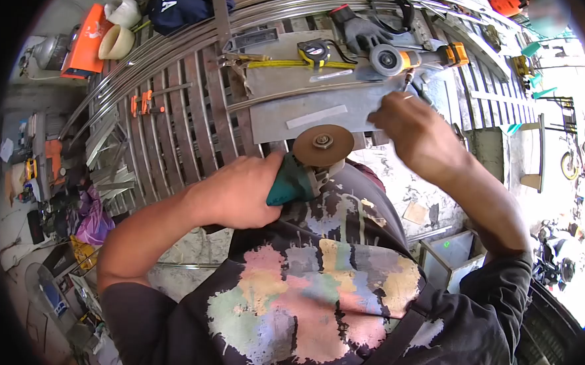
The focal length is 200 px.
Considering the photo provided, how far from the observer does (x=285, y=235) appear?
0.278 meters

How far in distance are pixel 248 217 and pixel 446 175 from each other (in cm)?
25.1

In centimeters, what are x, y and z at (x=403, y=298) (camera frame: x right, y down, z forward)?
(12.4, 13.1, 17.7)

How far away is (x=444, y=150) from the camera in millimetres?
178

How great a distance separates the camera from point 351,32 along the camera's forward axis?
46.6 centimetres

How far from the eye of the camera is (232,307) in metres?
0.181

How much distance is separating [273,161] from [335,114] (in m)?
0.351

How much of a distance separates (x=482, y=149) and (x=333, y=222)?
181.9 cm

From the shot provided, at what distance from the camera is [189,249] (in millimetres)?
1694

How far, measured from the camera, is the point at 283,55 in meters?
0.525

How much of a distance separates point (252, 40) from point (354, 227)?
593mm

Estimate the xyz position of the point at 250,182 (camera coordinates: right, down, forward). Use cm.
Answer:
(-5.2, -0.1, 25.3)

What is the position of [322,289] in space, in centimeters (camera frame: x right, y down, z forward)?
(3.1, 11.3, 19.3)

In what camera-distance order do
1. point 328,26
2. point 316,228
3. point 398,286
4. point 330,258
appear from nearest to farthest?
point 398,286
point 330,258
point 316,228
point 328,26

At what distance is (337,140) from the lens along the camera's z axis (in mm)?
284

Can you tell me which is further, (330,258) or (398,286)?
(330,258)

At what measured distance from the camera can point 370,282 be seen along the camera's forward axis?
20.4 cm

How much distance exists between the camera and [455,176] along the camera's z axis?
184 millimetres

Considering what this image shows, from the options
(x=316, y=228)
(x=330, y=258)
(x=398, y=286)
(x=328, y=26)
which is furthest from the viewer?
(x=328, y=26)

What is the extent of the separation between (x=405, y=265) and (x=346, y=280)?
83mm

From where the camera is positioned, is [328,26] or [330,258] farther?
[328,26]

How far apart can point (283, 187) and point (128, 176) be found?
2.459ft
